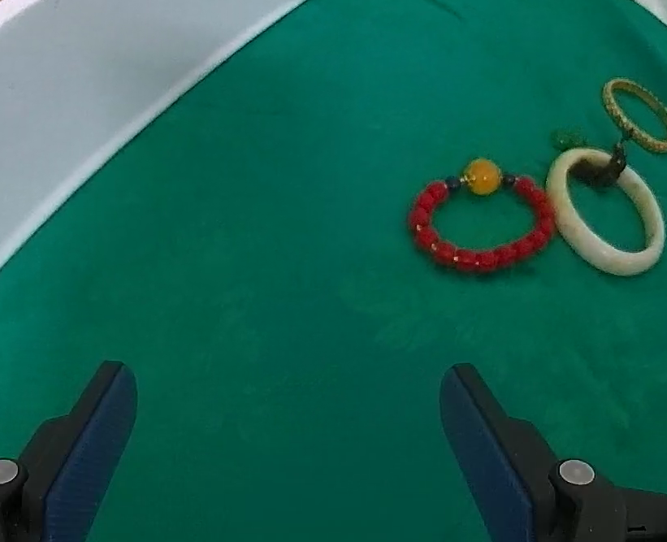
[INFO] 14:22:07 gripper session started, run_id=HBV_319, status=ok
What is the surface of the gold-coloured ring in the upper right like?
Textured and bumpy
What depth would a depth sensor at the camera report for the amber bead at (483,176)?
About 23.2 centimetres
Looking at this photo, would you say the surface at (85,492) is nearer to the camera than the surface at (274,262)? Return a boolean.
True
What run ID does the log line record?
HBV_319
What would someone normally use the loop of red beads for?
It is normally worn around the wrist as jewellery.
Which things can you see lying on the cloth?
There is a red beaded bracelet, a cream bangle, a gold-coloured bangle, and a small green and dark item beside them.
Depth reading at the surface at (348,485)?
About 16.6 centimetres
